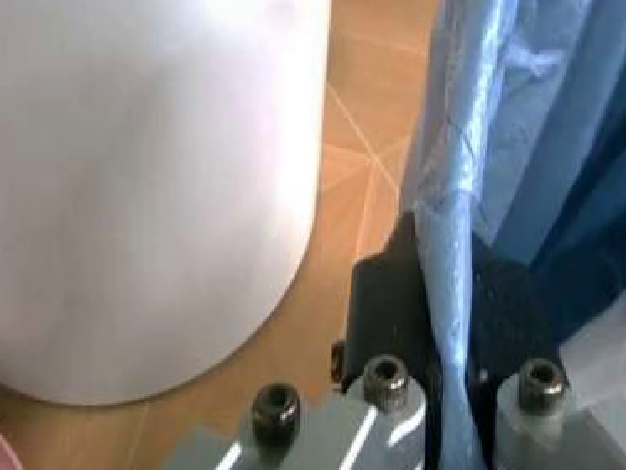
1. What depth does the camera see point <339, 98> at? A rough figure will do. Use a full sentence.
From where the picture was taken, point <339, 98> is about 60cm away.
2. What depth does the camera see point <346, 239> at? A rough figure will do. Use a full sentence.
From where the picture was taken, point <346, 239> is about 52cm away.
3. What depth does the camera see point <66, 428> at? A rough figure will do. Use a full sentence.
From where the picture was taken, point <66, 428> is about 43cm away.
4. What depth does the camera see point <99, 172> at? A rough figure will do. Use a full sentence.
From where the picture was taken, point <99, 172> is about 28cm away.
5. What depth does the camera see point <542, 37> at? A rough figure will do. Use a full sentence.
From where the picture was taken, point <542, 37> is about 15cm away.
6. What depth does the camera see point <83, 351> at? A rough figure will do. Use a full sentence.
From where the picture was taken, point <83, 351> is about 38cm away.
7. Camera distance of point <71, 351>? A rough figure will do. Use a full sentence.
Point <71, 351> appears at a camera distance of 38cm.
